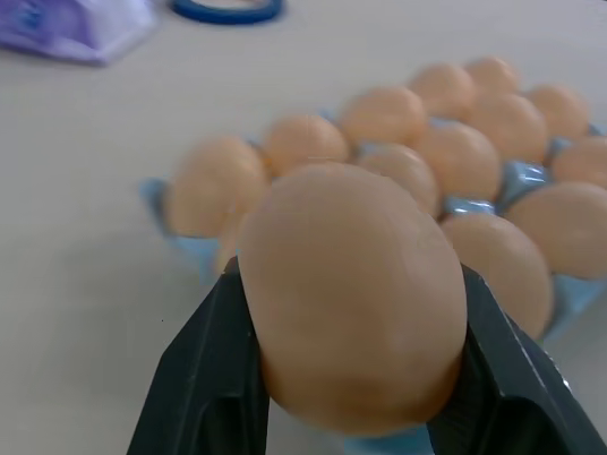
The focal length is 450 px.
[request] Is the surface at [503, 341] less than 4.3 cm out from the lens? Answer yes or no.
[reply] No.
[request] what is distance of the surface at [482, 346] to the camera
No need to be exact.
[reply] 6 cm.
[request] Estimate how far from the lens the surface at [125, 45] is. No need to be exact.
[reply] 35 cm.
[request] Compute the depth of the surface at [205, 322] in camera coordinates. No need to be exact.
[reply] 7 cm.
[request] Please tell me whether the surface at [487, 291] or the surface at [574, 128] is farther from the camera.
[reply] The surface at [574, 128].
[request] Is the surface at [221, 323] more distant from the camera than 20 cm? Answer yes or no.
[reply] No.
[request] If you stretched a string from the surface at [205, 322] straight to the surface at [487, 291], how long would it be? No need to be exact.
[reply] 5 cm.
